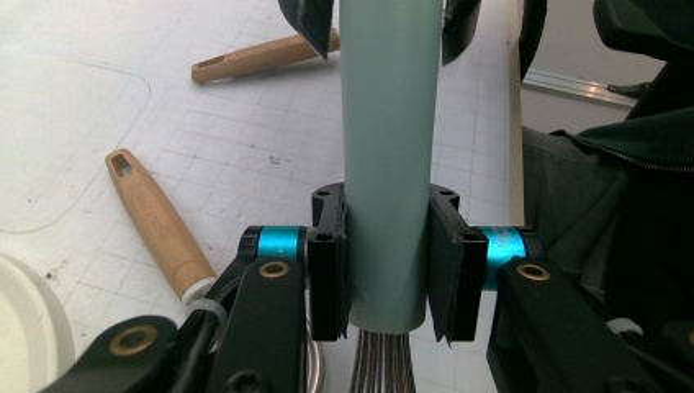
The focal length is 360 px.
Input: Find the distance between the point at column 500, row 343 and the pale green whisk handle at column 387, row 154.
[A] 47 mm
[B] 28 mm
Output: [A]
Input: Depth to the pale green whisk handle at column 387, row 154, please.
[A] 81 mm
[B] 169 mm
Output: [A]
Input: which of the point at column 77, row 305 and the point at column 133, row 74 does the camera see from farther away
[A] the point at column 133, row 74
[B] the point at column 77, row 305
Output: [A]
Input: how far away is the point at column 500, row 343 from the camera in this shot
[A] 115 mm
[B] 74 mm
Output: [B]
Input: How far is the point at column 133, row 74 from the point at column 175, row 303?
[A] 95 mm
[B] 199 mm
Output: [B]
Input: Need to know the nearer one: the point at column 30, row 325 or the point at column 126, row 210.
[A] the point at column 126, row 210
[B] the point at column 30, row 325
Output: [B]
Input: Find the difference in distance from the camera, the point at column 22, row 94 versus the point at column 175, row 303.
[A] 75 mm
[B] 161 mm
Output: [A]
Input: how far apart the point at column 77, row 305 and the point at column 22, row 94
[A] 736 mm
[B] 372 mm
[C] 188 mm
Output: [C]
